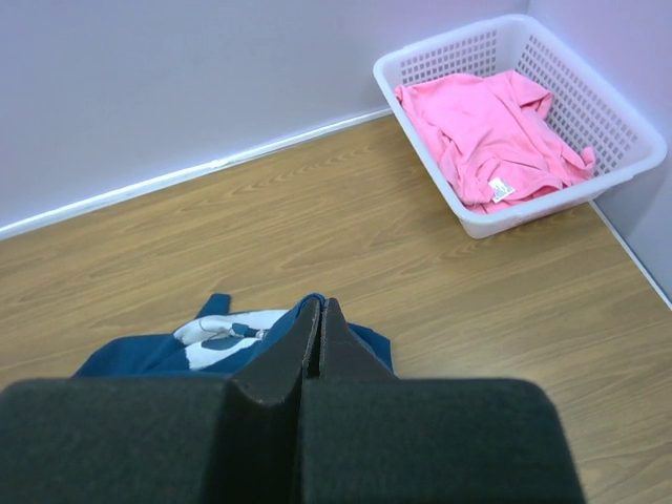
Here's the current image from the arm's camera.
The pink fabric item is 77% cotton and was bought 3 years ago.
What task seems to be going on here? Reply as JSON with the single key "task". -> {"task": "picking up clothes and putting them in a basket"}
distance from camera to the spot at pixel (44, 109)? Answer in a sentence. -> The distance from the camera to the spot at pixel (44, 109) is 58.9 centimetres.
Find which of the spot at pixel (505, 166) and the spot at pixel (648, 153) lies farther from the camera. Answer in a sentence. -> Depth comparison of the spot at pixel (505, 166) and the spot at pixel (648, 153): the farther is the spot at pixel (505, 166).
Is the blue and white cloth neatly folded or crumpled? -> Crumpled
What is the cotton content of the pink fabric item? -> 77%
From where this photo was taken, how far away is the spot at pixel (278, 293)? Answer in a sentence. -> The camera's distance to the spot at pixel (278, 293) comes out to 58.0 centimetres.
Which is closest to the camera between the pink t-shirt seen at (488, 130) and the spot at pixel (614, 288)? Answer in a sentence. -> Looking at the pink t-shirt seen at (488, 130) and the spot at pixel (614, 288), what sits nearer the lens is the spot at pixel (614, 288).
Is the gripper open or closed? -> Closed
